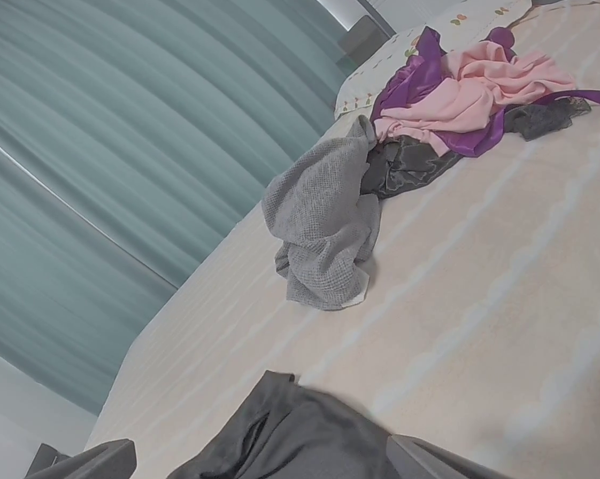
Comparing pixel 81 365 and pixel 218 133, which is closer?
pixel 218 133

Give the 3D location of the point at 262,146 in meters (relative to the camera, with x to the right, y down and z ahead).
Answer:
(-0.181, -0.489, 1.443)

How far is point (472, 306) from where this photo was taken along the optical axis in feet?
0.612

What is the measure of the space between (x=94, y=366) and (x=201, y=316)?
1.772 metres

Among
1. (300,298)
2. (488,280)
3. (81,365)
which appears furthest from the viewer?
(81,365)

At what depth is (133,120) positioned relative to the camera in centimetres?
125.2

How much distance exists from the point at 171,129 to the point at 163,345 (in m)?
1.097

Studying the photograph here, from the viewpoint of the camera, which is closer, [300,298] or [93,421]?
[300,298]

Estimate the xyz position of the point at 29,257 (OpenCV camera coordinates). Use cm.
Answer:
(-169.6, 0.9, 126.9)

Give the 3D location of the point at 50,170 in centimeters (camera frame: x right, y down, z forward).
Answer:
(-135.1, -47.7, 119.2)

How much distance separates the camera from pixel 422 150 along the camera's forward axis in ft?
1.183

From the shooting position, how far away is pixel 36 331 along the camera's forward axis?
1.390 meters

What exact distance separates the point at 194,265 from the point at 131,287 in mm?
439

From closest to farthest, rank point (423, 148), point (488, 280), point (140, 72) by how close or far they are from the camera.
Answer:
point (488, 280) < point (423, 148) < point (140, 72)

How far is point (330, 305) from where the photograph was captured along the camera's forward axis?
28.7cm

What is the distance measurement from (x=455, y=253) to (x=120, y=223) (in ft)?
5.300

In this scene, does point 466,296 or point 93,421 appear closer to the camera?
point 466,296

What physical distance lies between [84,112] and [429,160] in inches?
63.38

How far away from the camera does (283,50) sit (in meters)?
1.344

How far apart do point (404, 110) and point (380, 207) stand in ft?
0.446

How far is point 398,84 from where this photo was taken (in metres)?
0.367

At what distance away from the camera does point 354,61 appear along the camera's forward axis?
1.383 m

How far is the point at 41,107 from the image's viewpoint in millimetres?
1088
